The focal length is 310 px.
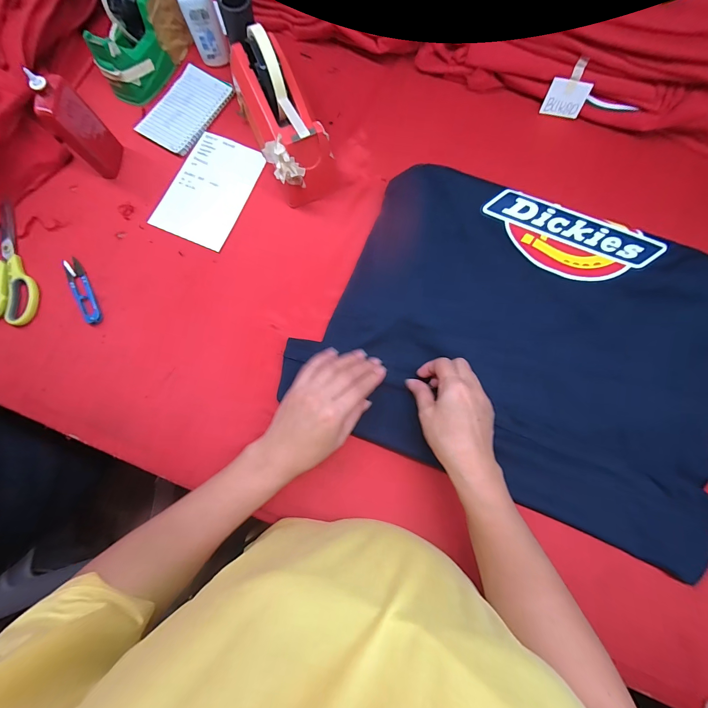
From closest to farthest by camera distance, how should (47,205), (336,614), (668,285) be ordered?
(336,614)
(668,285)
(47,205)

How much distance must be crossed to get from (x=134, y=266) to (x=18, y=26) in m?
0.377

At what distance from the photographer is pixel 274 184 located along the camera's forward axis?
0.445m

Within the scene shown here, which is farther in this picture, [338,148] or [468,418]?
[338,148]

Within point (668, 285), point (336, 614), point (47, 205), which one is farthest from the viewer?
point (47, 205)

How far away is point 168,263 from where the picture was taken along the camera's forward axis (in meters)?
0.417

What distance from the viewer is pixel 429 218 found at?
0.421 m

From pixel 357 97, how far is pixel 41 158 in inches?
17.96

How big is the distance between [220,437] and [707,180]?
2.559 feet

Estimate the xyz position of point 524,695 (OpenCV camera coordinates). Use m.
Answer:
(0.089, 0.179, 0.164)

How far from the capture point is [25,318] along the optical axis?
401mm

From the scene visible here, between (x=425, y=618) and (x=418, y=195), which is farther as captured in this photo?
(x=418, y=195)

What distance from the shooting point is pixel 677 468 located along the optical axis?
367mm

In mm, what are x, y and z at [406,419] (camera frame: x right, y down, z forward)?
(63, 79, 377)

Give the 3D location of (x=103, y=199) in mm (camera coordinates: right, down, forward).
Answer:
(-348, -216, 437)

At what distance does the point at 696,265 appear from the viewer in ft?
1.320

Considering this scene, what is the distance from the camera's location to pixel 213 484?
0.300 metres

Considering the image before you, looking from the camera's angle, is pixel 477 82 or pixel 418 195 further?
pixel 477 82

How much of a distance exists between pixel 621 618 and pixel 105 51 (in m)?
0.950

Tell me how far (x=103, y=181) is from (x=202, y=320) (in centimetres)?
25.9

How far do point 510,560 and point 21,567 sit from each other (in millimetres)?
840

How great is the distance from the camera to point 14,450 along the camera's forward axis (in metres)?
0.479

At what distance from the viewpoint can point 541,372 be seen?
1.289ft
